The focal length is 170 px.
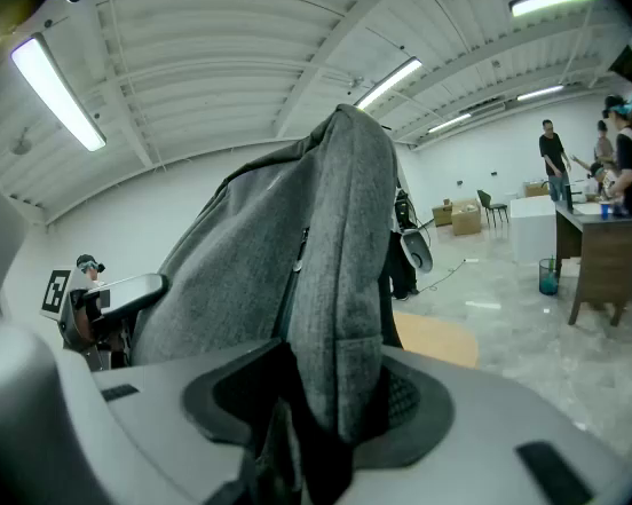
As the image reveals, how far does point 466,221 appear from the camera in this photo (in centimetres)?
255.6

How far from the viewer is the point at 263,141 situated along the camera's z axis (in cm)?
219.1

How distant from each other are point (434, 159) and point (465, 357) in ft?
17.997

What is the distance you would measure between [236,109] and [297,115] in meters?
0.891

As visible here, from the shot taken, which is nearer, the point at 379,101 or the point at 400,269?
the point at 400,269

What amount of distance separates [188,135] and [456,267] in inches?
144.69

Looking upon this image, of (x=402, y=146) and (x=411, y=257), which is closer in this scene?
(x=411, y=257)

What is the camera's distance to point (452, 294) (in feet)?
4.424

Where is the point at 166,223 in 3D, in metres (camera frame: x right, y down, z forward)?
(-1.914, -0.378, 1.833)

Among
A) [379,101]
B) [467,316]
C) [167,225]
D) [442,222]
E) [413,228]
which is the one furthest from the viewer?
[442,222]

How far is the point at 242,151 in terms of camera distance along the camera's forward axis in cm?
220.9

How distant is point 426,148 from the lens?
4031 mm

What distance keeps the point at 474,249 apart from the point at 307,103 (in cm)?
310.1

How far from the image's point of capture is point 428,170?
4222 millimetres

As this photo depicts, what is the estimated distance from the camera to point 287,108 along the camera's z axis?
69.94 inches

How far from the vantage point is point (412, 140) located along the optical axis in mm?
3980

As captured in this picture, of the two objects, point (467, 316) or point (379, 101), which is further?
point (379, 101)

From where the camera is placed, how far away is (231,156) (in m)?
2.155

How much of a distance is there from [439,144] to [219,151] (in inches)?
208.72

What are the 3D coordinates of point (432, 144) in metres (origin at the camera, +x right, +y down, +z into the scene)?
(3.258, -3.106, 3.887)

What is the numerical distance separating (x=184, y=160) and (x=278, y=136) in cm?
134.3

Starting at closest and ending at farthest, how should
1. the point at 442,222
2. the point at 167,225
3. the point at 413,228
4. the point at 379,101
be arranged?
the point at 413,228 < the point at 167,225 < the point at 379,101 < the point at 442,222

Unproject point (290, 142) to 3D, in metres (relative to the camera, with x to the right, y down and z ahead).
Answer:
(-0.426, -1.770, 2.525)
